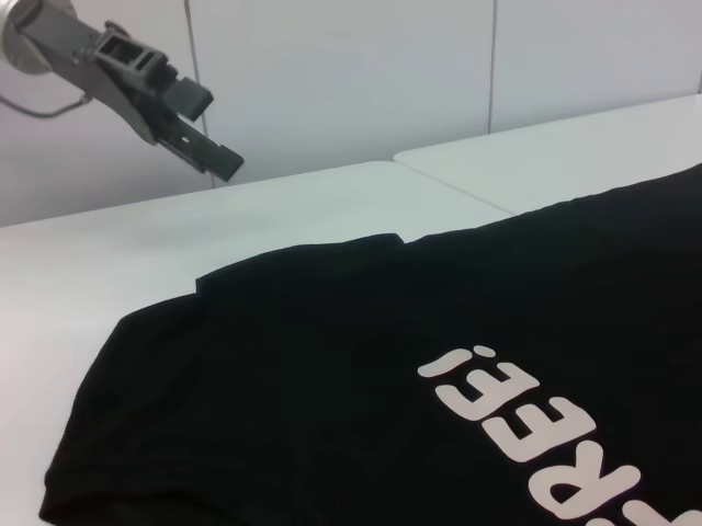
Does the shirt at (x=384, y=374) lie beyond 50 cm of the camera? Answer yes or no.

no

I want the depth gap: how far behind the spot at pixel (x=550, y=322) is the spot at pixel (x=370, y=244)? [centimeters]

12 cm.

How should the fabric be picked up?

Pinch it gently at an edge and lift slowly so that it doesn't bunch up.

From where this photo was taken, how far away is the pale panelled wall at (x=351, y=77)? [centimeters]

Around 79 cm.

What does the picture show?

A black piece of fabric with pale lettering lies on a white surface, with a grey robot arm reaching in at the upper left in front of a pale panelled wall.

